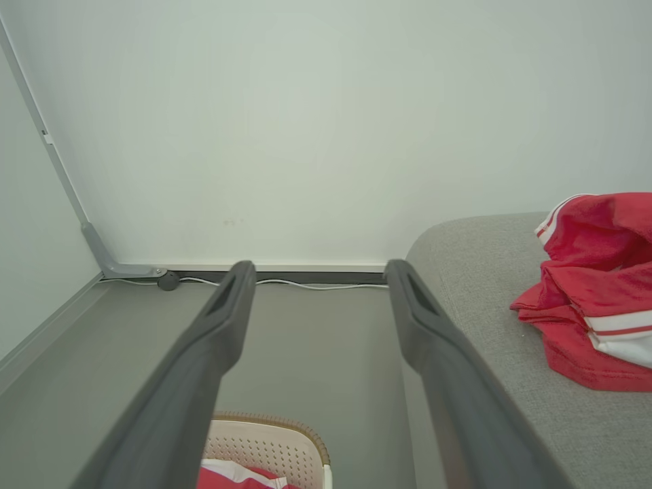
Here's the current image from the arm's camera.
**what depth is the spot at (629, 438) at
Use centimeters. Round it. Reply in plain English.**
Its depth is about 23 cm.

**Let me know the depth of the spot at (142, 44). Use centimeters. Round it. Reply in plain English.**
Close to 68 cm.

**How far back from the lens is the spot at (359, 401)? Use centimeters. Round it. Reply in plain English.**
64 cm, roughly.

**How far does the spot at (216, 59) lie from the point of view of this shot? Use centimeters. Round it. Reply in plain English.**
About 69 cm from the camera.

**How far back from the lens is the spot at (31, 388)? Use centimeters. Round it. Reply in plain English.**
Depth: 71 cm.

**Please identify which of the spot at (419, 252) and the spot at (125, 217) is nearest the camera. Reply in plain English.**
The spot at (419, 252) is closer to the camera.

**Using depth, how far is the spot at (359, 401) from the spot at (629, 438)? Use centimeters. Round it. Reply in plain English.**
Roughly 46 cm.

